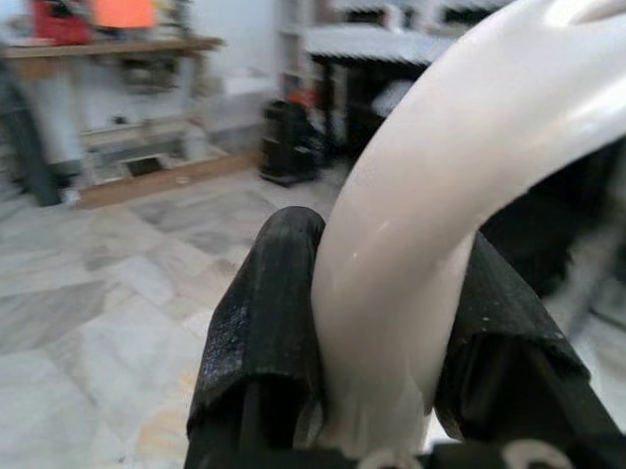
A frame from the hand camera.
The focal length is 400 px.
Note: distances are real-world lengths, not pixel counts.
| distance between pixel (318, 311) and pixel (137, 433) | 101.9 cm. |
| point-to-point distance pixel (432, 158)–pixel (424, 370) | 3.4 cm. |
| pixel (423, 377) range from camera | 6.2 cm. |
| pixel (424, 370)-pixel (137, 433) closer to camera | Pixel (424, 370). |
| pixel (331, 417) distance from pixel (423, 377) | 1.6 cm. |
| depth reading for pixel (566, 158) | 6.3 cm. |
